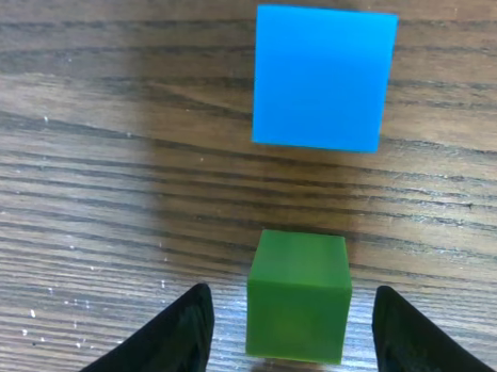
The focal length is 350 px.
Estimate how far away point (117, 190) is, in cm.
10.7
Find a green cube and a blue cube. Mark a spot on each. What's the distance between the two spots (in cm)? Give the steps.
Green cube: pixel (300, 280), depth ≈ 8.4 cm
Blue cube: pixel (324, 47), depth ≈ 6.4 cm
Offset across the image ≈ 4.8 cm
Depth offset = 8.4 - 6.4 = 2.0 cm
Straight-line distance = √(offset across the image² + depth offset²) = √(4.8² + 2.0²) = 5.2 cm
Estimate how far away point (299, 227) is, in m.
0.108
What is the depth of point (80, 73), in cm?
9.5
